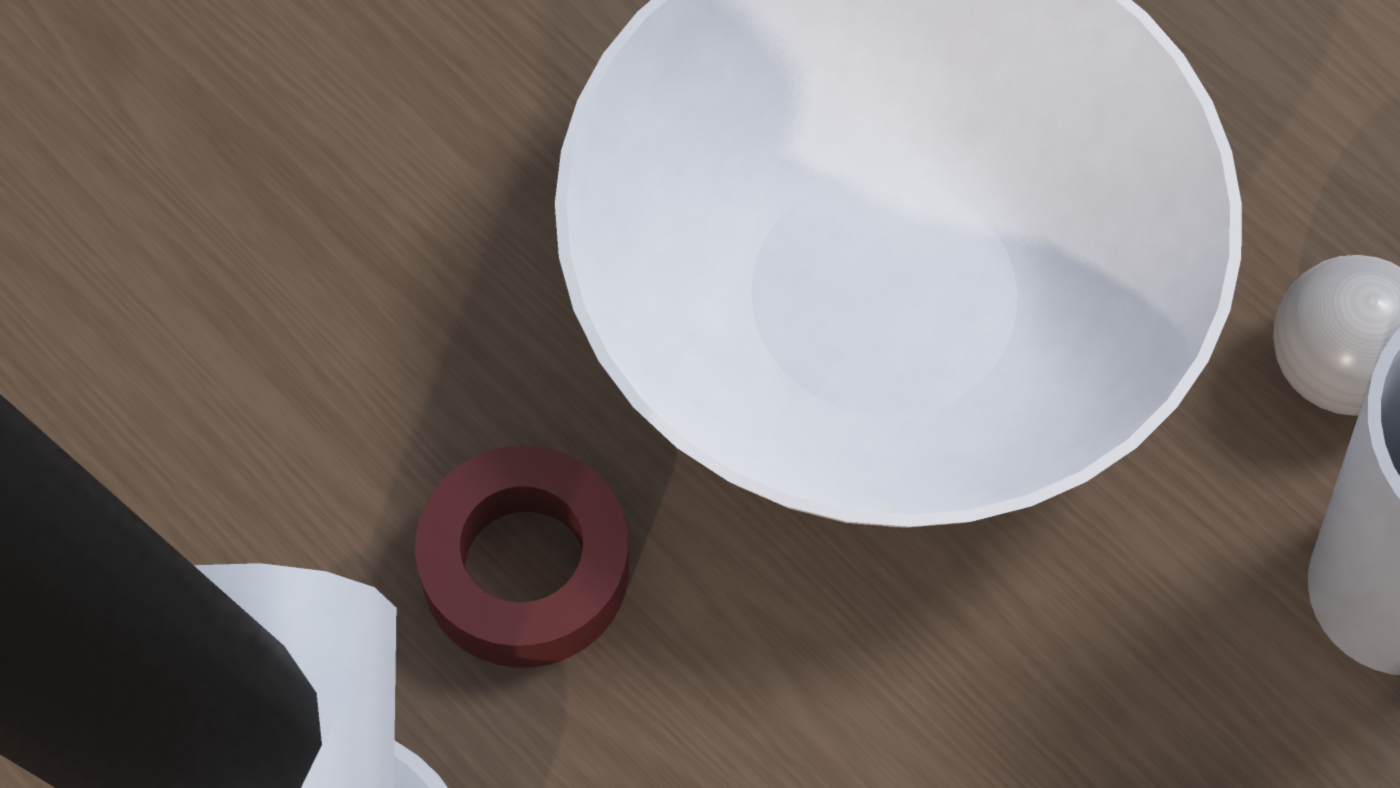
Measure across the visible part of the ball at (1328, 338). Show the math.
Real size ≈ 4.0 cm
Edges: (1302, 395), (1367, 256)
Size in the image = sqrt((1367 - 1302)^2 + (395 - 256)^2) = 153 px
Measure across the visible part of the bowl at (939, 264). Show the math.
Real size ≈ 17.3 cm
Edges: (561, 264), (1239, 264)
Size in the image = 1239 - 561 = 678 px
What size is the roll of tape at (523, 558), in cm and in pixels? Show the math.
Real size ≈ 5.8 cm
Edges: (503, 447), (543, 665)
Size in the image = sqrt((543 - 503)^2 + (665 - 447)^2) = 222 px
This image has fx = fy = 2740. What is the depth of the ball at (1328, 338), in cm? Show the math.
Distance = focal length * real size / size in the image = 2740 * 4.0 / 153 = 71.6 cm
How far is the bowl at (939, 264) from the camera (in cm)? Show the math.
Distance = focal length * real size / size in the image = 2740 * 17.3 / 678 = 69.9 cm
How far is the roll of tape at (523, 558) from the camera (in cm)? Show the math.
Distance = focal length * real size / size in the image = 2740 * 5.8 / 222 = 71.6 cm
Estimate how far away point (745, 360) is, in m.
0.744
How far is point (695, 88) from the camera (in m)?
0.749
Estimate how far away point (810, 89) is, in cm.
76.4
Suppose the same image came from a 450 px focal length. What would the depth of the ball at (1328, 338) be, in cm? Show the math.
Distance = focal length * real size / size in the image = 450 * 4.0 / 153 = 11.8 cm
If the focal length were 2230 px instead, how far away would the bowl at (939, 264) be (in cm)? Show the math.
Distance = focal length * real size / size in the image = 2230 * 17.3 / 678 = 56.9 cm
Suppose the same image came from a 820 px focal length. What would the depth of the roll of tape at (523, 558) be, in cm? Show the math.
Distance = focal length * real size / size in the image = 820 * 5.8 / 222 = 21.4 cm
